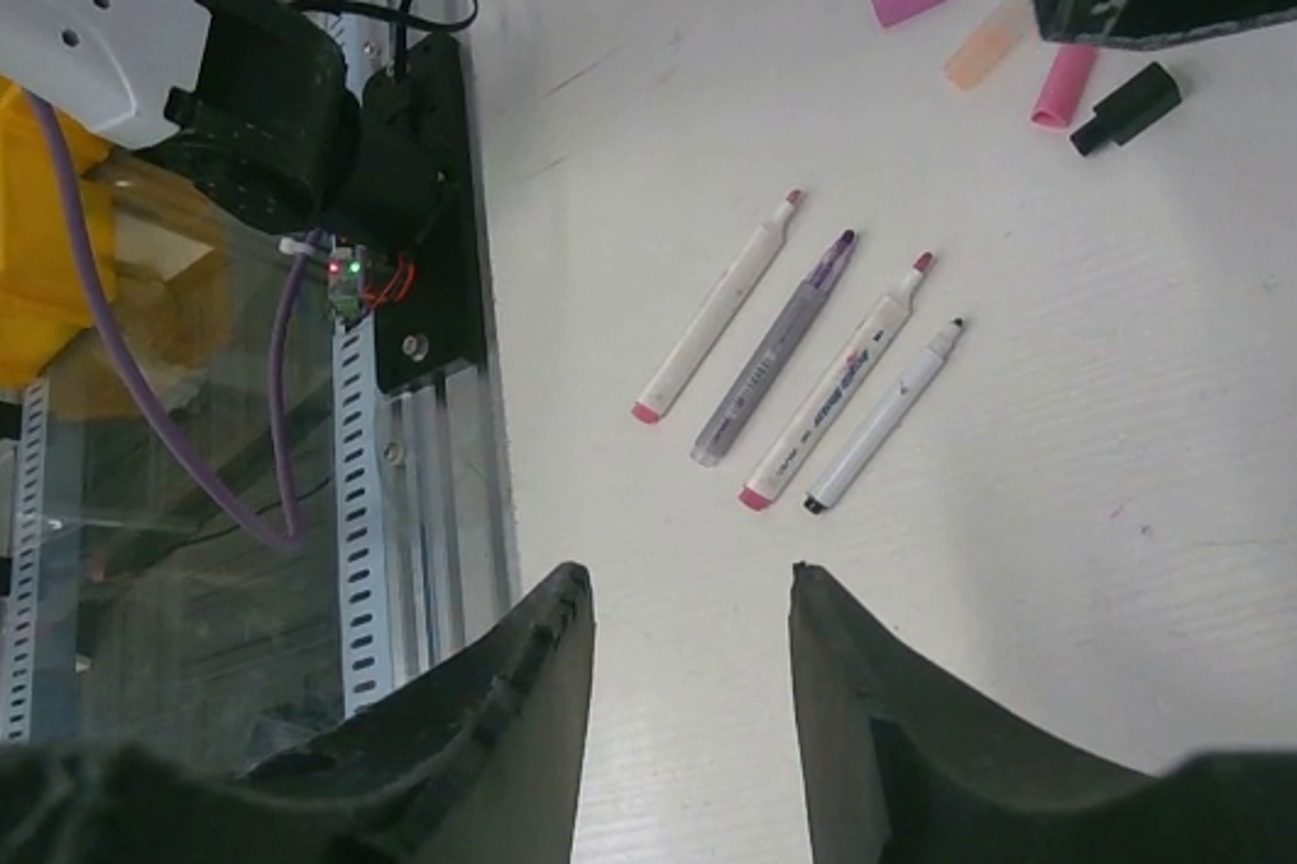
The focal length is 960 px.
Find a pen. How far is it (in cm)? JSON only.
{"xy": [808, 299], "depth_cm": 35.8}
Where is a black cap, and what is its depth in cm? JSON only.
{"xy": [1151, 96], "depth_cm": 30.0}
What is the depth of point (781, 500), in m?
0.358
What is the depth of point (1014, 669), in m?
0.303
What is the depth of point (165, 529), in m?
0.607
